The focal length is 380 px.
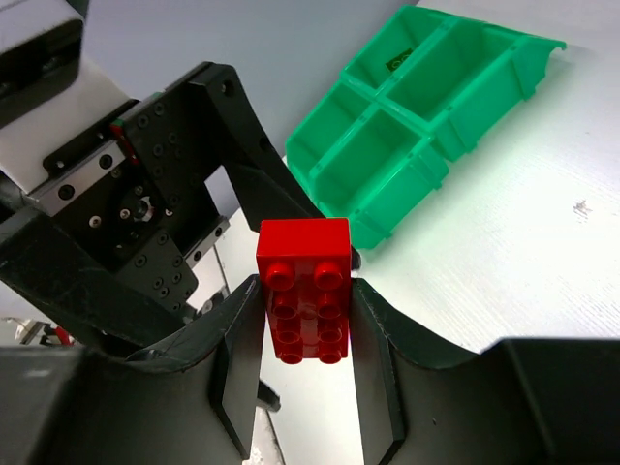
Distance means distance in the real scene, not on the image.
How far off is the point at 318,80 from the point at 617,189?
529 millimetres

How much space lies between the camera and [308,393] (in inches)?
19.08

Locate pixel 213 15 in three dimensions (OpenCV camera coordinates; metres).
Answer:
(-0.150, -0.346, 0.608)

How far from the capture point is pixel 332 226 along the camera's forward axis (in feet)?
0.446

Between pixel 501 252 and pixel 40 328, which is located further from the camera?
pixel 40 328

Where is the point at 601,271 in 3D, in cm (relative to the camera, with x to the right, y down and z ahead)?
(26.1, 3.6, 33.4)

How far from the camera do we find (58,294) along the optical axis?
0.417 ft

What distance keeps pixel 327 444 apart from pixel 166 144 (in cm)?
39.9

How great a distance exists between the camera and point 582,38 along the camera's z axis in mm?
442

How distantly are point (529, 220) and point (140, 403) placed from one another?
430mm

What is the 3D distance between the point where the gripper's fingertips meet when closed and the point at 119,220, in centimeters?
9.2

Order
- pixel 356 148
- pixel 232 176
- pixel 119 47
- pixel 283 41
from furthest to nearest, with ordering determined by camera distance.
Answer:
pixel 283 41 > pixel 119 47 > pixel 356 148 > pixel 232 176

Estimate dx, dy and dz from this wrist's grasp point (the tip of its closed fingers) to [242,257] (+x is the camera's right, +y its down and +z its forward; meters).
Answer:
(-0.118, 0.028, 0.559)

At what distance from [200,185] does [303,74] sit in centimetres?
58.7

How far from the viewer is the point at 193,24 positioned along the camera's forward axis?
605 millimetres

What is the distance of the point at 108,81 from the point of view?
0.157 metres

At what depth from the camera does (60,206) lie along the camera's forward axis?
14.7 centimetres

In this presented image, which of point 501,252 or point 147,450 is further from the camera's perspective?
point 501,252

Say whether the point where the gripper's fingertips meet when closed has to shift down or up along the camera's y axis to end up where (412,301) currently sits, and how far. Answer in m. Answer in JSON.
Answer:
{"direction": "down", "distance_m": 0.062}

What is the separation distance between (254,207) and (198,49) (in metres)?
0.521

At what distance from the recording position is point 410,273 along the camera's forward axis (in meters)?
0.462

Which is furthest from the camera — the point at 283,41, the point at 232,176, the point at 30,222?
the point at 283,41

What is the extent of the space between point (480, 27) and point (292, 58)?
32.7 centimetres

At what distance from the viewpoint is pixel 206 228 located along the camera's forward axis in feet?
0.730

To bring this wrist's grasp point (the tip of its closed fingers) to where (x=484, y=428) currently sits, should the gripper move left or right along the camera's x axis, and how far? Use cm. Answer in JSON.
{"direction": "right", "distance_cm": 1.8}

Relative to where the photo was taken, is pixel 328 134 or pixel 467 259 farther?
pixel 328 134

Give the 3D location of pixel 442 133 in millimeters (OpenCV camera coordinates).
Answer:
(154, -111, 433)
